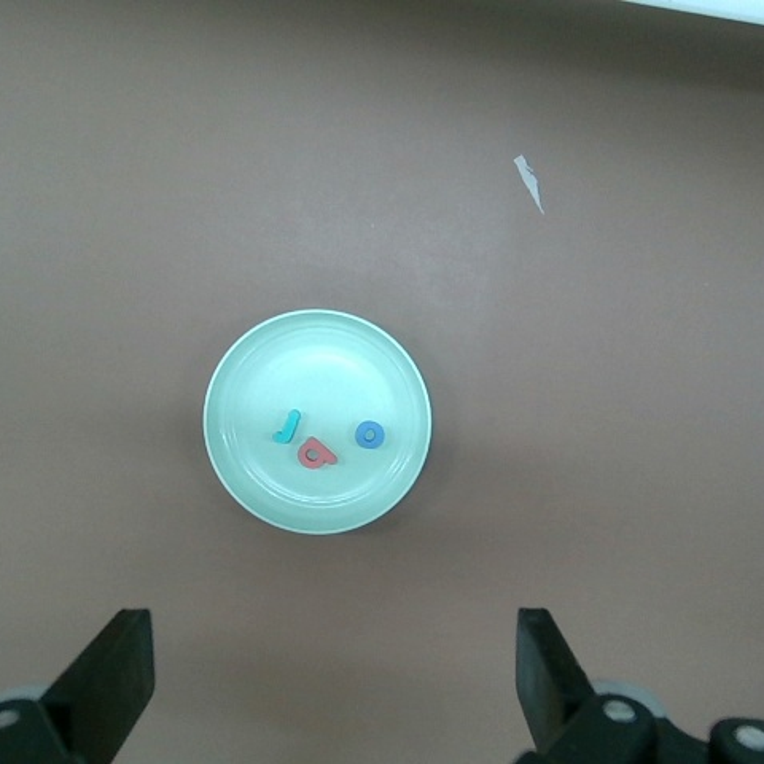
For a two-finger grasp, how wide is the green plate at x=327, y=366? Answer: 199 millimetres
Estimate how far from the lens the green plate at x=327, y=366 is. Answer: 557 millimetres
